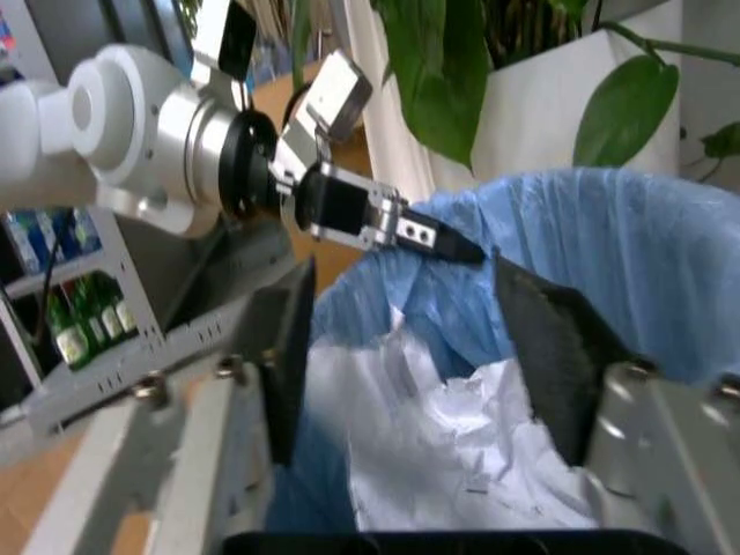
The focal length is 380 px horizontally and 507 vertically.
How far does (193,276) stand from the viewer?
1.417 metres

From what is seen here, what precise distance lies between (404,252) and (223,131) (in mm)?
155

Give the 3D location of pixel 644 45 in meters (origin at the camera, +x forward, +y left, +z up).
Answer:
(0.413, -0.309, 0.197)

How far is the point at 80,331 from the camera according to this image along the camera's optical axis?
1.191 metres

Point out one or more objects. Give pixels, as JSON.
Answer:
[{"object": "crumpled white paper wad", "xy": [445, 445]}]

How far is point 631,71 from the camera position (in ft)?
1.076

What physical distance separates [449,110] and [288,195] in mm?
251

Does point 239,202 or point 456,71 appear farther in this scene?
point 456,71

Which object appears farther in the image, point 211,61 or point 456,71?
point 456,71

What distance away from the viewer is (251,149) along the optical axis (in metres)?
0.290

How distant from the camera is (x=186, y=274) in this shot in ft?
4.515

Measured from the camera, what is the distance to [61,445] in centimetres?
116.0

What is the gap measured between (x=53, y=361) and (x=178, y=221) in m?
1.326

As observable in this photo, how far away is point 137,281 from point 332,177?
1145 millimetres

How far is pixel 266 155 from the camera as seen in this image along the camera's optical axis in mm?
292

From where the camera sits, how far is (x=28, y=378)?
1229 mm

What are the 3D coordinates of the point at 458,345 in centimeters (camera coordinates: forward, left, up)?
(28.1, -6.8, -3.6)

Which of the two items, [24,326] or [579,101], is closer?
[579,101]
